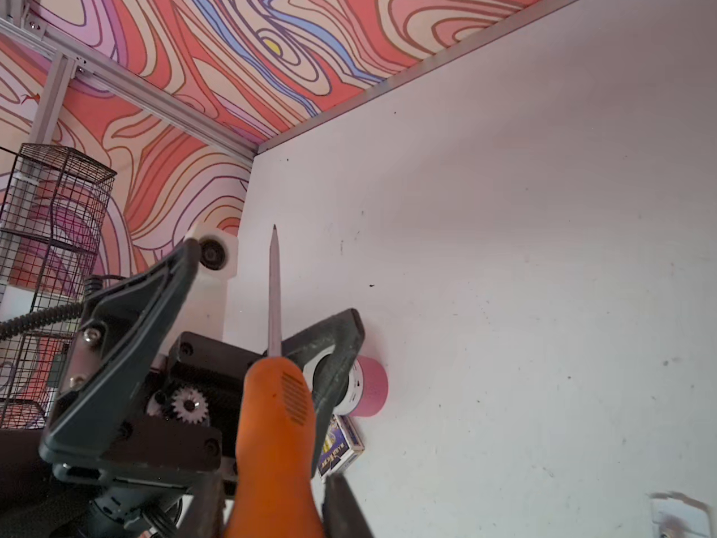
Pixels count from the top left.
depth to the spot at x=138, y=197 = 657 mm
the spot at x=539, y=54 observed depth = 419 mm
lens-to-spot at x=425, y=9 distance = 477 mm
